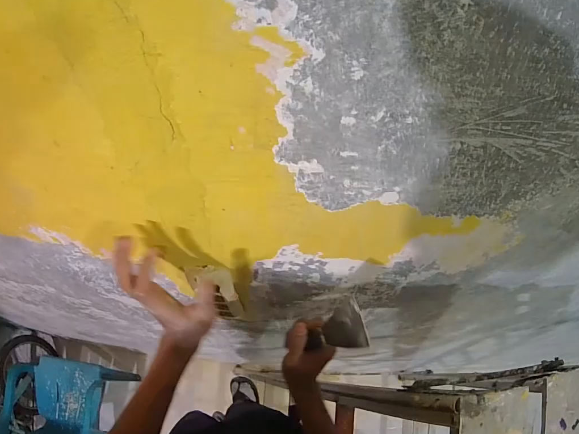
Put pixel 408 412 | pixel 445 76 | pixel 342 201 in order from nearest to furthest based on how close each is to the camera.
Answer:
pixel 445 76
pixel 342 201
pixel 408 412

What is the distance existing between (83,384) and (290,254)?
5.027 ft

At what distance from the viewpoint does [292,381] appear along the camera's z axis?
41.9cm

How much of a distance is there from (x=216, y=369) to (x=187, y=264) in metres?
1.561

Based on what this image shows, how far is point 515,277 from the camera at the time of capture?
43.6cm

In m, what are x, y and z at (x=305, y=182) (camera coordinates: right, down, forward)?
(0.013, -0.027, 0.269)

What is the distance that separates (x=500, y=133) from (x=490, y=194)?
0.078 meters

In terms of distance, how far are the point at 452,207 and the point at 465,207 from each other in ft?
0.044

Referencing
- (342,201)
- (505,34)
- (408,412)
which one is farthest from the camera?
(408,412)

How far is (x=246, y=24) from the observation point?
0.150m

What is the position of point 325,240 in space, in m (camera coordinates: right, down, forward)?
(0.038, 0.024, 0.363)

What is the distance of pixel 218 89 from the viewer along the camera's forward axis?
0.617 feet

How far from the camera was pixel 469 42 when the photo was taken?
5.82 inches

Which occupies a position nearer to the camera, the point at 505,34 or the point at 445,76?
the point at 505,34

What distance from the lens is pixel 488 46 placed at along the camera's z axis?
5.76 inches

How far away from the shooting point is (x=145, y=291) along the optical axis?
1.009 ft

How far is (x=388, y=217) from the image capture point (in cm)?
31.0

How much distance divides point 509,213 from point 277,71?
0.824 feet

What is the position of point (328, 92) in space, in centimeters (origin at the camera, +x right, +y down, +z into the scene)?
(2.4, -7.1, 19.0)

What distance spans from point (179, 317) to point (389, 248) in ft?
0.772

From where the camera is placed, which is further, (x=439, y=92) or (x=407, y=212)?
(x=407, y=212)

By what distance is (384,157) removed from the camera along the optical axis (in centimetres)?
23.8

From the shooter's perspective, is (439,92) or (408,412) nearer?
(439,92)
